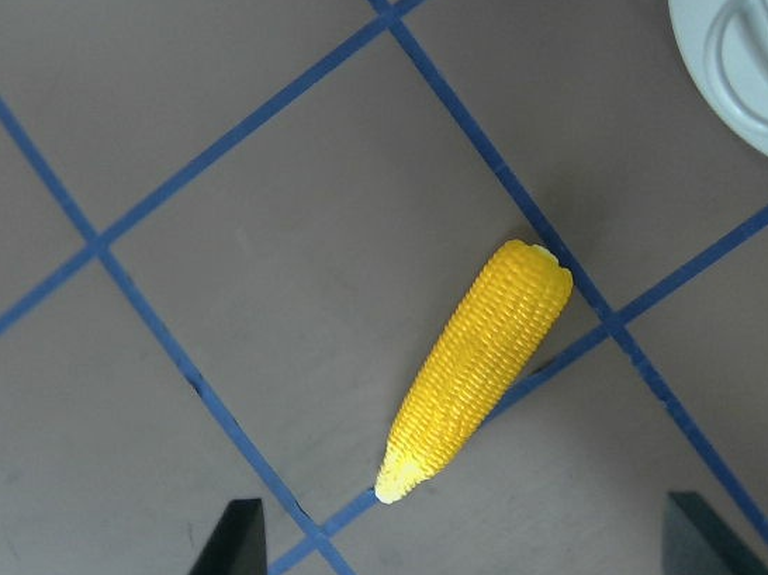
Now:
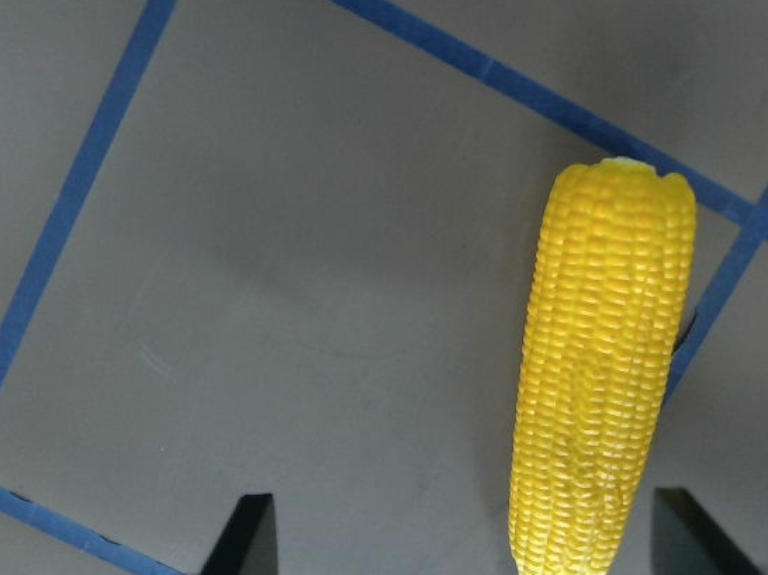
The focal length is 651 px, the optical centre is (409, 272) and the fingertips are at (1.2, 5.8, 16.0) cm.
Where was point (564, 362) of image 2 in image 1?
[462, 338]
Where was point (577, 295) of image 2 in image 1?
[484, 306]
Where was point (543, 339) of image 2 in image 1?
[457, 323]
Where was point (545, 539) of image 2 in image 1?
[409, 433]
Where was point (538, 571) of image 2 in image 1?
[397, 451]
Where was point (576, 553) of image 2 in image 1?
[421, 448]
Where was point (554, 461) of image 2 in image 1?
[432, 390]
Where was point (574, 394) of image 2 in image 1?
[459, 357]
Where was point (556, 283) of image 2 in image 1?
[477, 295]
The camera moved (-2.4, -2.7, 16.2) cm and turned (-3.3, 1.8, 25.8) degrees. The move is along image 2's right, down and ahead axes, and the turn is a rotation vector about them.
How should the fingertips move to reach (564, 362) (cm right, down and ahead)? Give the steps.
Match in image 1: (462, 338)
Lens distortion: small
Corrected for the turn = (462, 338) rotated by (3.3, -1.8, -25.8) degrees = (457, 277)
Disparity in x = 457 - 564 = -107 px
Pixels from centre = 457 - 409 = 48 px
Depth = (focal length * move right - pixels from centre * move ahead) / disparity = (651 * (-2.4) - 48 * 16.2) / (-107) = (-1562.4 - 777.6) / (-107) = -2340 / (-107) = 21.9 cm
Right of the camera = (x - centre x) * depth / focal length = (564 - 409) * 21.9 / 651 = 5.2 cm
Down from the camera = (y - centre y) * depth / focal length = (362 - 272) * 21.9 / 651 = 3.0 cm
Offset = (right, down, depth) - fingertips = (5.2, 3.0, 21.9) - (1.2, 5.8, 16.0) = (4.0, -2.8, 5.9) cm
Between the fingers? no
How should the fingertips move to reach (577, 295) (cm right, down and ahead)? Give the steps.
Match in image 1: (484, 306)
Lens distortion: small
Corrected for the turn = (484, 306) rotated by (3.3, -1.8, -25.8) degrees = (463, 238)
Disparity in x = 463 - 577 = -114 px
Pixels from centre = 463 - 409 = 54 px
Depth = (focal length * move right - pixels from centre * move ahead) / disparity = (651 * (-2.4) - 54 * 16.2) / (-114) = (-1562.4 - 874.8) / (-114) = -2437.2 / (-114) = 21.4 cm
Right of the camera = (x - centre x) * depth / focal length = (577 - 409) * 21.4 / 651 = 5.5 cm
Down from the camera = (y - centre y) * depth / focal length = (295 - 272) * 21.4 / 651 = 0.8 cm
Offset = (right, down, depth) - fingertips = (5.5, 0.8, 21.4) - (1.2, 5.8, 16.0) = (4.3, -5.0, 5.4) cm
Between the fingers? no
